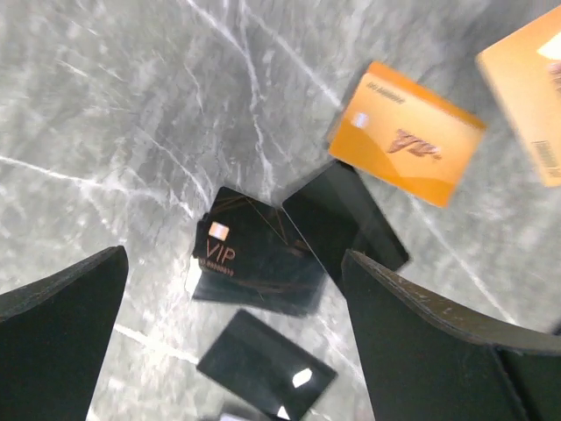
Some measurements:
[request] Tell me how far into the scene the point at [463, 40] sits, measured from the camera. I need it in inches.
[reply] approximately 10 inches
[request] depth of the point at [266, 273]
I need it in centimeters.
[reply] approximately 25 centimeters
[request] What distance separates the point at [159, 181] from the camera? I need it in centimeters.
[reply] approximately 23 centimeters
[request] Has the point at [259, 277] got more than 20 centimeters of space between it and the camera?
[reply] yep
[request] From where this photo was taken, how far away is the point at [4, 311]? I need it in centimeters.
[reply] approximately 8 centimeters
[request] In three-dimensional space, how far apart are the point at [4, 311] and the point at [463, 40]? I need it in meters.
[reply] approximately 0.28 meters
